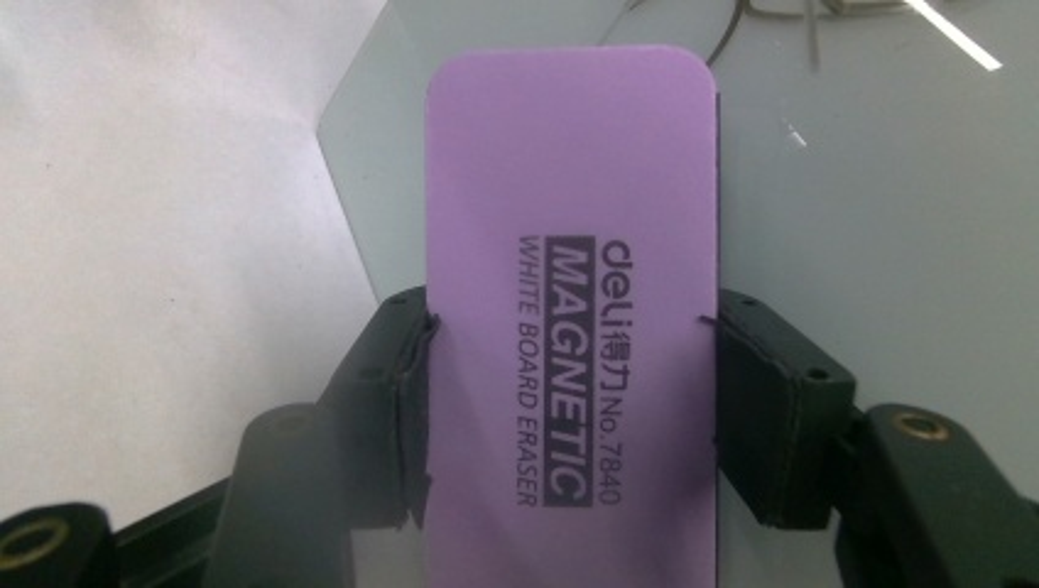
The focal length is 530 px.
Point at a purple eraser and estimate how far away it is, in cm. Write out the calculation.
Position in the image: (572, 131)
Endpoints: (442, 317), (711, 317)
Span in the image = 711 - 442 = 269 px
True span ≈ 4.4 cm
Depth = focal length * true span / span in the image = 530 * 4.4 / 269 = 8.7 cm
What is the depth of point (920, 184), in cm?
9.3
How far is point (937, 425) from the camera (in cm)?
6.5
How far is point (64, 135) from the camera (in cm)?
18.2
